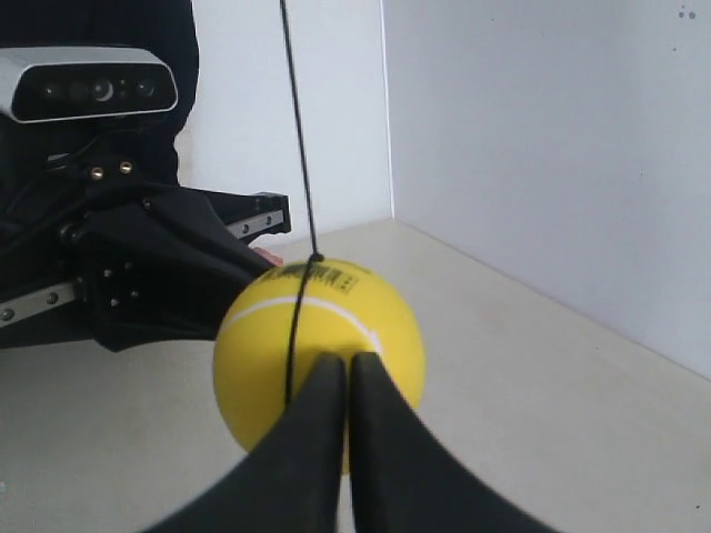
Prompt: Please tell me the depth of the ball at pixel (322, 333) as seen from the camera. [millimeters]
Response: ~114 millimeters.

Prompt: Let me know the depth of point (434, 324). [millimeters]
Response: ~630 millimeters.

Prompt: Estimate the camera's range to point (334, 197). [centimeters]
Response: ~92.1 centimeters.

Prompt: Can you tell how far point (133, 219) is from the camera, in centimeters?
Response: ~21.5 centimeters.

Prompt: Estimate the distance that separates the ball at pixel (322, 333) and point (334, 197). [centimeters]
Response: ~81.4 centimeters.

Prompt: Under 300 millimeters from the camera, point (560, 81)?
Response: No.

